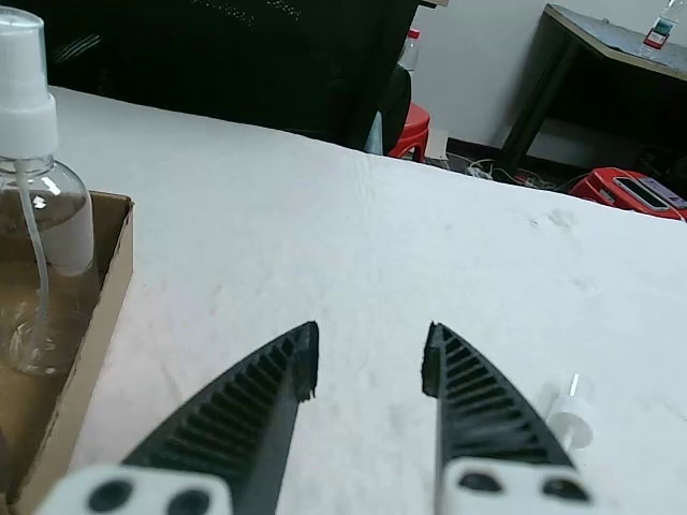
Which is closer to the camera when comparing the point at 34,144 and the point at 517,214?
the point at 34,144

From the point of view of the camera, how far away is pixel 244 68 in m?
0.565

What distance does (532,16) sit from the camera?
194.7 centimetres

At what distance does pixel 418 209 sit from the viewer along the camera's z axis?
0.426 metres

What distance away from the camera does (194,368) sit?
247mm

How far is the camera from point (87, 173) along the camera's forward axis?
1.134 ft

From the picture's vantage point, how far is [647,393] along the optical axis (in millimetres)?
323

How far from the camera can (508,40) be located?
79.02 inches

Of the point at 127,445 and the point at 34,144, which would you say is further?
the point at 127,445

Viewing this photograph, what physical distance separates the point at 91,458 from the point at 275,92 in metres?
0.480

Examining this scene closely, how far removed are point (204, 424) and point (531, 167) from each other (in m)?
2.441

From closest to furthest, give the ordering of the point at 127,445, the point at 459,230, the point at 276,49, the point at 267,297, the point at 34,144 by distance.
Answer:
the point at 34,144 → the point at 127,445 → the point at 267,297 → the point at 459,230 → the point at 276,49

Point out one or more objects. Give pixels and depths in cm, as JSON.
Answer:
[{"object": "box wall", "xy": [102, 312], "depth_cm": 21.9}]

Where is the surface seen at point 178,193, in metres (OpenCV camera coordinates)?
(-0.126, -0.047, 0.354)

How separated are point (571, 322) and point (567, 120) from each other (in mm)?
1991

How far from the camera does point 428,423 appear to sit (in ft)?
0.849

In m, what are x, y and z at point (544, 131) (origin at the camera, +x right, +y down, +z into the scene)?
(0.877, -0.575, 2.207)

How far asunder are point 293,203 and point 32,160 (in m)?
0.225
